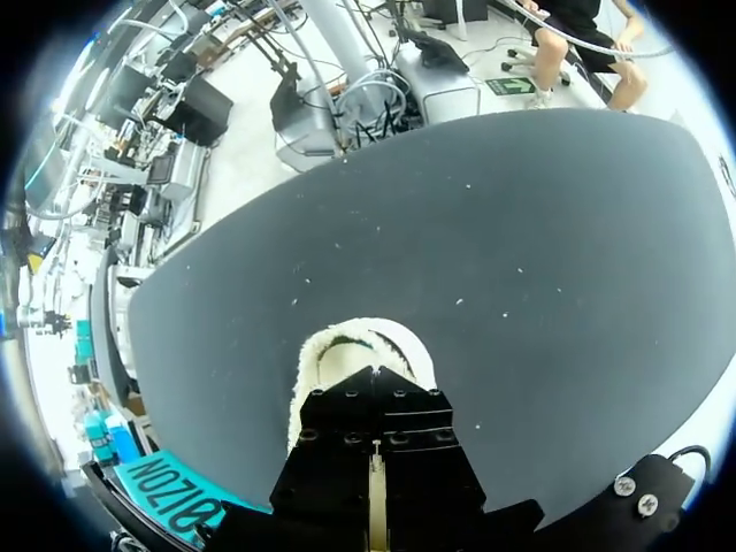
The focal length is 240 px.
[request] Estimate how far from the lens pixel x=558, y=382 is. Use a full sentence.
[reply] Relative to the camera, pixel x=558, y=382 sits at a depth of 12.1 cm.
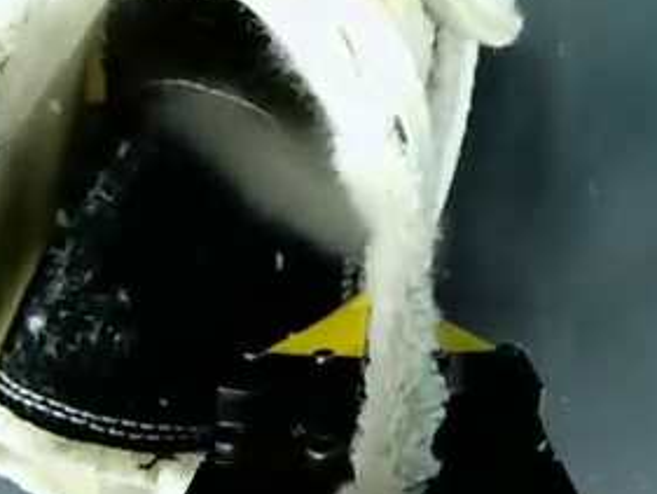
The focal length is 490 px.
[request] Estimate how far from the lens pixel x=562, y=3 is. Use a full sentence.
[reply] Relative to the camera, pixel x=562, y=3 sits at a depth of 12.8 cm.
